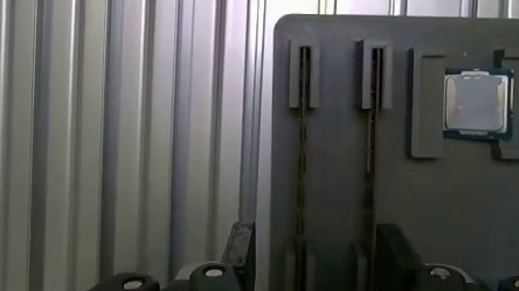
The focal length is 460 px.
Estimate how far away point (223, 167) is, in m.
0.255
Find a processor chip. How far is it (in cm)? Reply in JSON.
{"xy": [476, 94], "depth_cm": 23.9}
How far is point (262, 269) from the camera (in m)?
0.252
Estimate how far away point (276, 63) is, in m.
0.249
